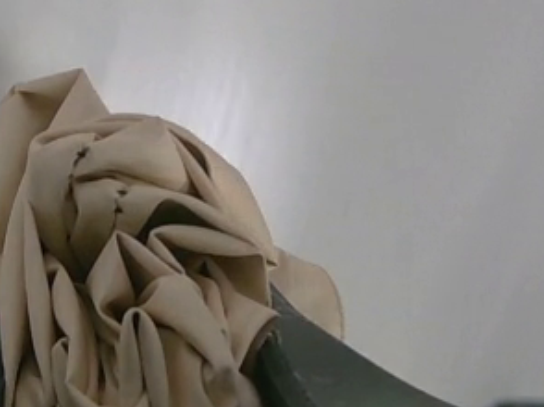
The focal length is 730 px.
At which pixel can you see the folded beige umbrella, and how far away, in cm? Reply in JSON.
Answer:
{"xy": [141, 226], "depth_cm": 10.7}

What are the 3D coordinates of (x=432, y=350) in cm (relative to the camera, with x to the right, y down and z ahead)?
(7.7, 7.2, 37.7)

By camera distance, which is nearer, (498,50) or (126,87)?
(126,87)

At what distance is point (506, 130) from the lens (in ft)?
1.104

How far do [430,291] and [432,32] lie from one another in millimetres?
129

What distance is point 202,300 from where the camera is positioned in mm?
100

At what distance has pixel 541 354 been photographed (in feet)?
1.510

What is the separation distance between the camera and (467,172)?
332mm

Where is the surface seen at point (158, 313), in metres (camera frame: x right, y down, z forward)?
(-0.015, 0.014, 0.095)

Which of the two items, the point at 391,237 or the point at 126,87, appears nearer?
the point at 126,87

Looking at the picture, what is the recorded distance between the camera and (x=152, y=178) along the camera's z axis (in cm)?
11.1

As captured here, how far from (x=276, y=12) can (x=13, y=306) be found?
0.156m

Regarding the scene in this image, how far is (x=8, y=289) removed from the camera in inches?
3.87

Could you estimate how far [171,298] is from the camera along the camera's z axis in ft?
0.315

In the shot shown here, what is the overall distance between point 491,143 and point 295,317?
24.7 centimetres

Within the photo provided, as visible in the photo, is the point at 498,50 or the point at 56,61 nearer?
the point at 56,61

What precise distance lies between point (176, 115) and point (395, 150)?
0.107m

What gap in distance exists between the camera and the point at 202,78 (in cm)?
22.0
